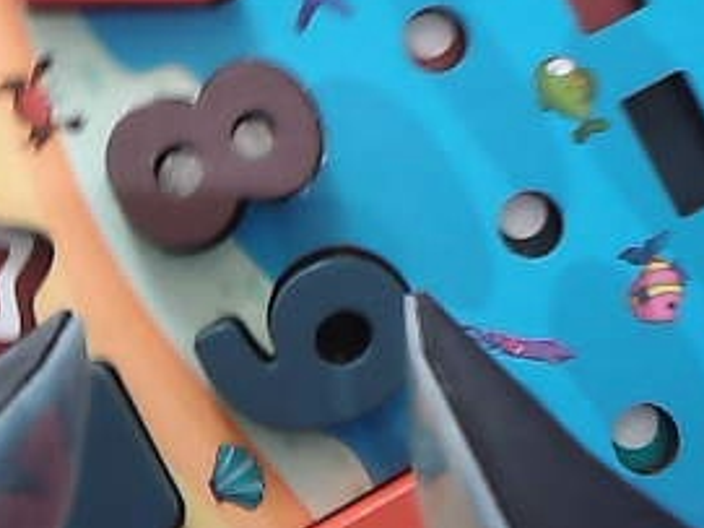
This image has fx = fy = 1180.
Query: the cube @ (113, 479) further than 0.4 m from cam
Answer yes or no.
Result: no
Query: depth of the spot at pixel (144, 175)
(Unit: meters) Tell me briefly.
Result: It's about 0.210 m away.
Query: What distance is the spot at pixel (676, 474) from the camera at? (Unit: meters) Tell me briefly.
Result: Its depth is about 0.230 m.
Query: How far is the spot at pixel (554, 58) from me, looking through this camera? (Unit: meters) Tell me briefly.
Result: It's 0.225 m away.
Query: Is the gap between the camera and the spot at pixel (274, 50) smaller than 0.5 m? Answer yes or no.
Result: yes
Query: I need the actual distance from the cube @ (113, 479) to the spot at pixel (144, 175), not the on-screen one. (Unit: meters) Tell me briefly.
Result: Around 0.052 m, point to point.
